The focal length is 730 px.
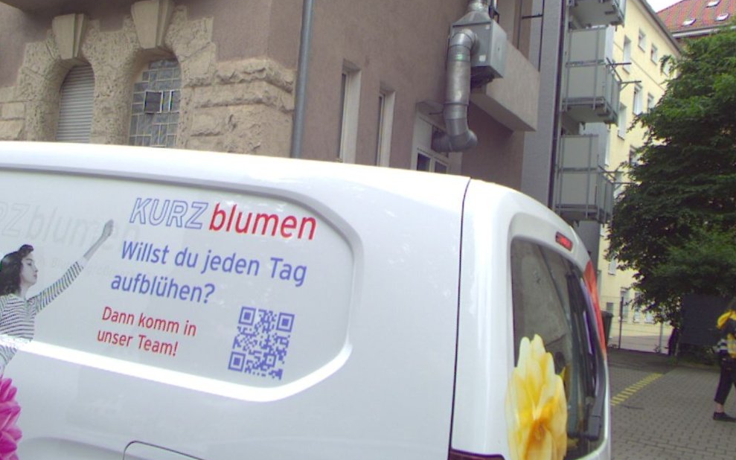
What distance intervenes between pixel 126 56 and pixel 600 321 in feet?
25.2

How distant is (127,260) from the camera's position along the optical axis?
1.98 m

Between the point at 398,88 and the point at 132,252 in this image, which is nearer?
the point at 132,252

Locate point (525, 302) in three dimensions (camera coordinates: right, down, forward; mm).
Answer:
(355, 161, 1717)

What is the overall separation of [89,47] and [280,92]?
115 inches

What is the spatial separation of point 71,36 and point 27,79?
103 centimetres

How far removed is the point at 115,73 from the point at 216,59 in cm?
159

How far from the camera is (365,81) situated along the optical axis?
9407 millimetres

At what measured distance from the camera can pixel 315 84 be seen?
8.37m

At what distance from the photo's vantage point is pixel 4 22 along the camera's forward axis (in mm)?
9882

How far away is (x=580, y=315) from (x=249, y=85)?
237 inches

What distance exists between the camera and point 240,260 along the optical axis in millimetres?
1840

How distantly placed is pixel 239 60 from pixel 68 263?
6.03m

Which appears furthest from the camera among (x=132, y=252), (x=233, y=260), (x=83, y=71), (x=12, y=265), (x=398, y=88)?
(x=398, y=88)

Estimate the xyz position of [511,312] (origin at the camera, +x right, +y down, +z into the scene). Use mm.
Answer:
(302, 169, 1593)

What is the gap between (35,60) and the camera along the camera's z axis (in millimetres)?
9473

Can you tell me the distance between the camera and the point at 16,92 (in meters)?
9.59

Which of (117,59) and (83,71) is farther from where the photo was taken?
(83,71)

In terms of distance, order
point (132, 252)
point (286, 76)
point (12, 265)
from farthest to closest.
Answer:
point (286, 76) → point (12, 265) → point (132, 252)

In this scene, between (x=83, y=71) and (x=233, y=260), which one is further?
(x=83, y=71)

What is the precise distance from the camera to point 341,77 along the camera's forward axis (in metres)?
8.82

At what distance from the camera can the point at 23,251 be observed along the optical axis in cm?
213

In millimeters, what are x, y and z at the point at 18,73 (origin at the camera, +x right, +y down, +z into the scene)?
(-4714, -2031, 9586)
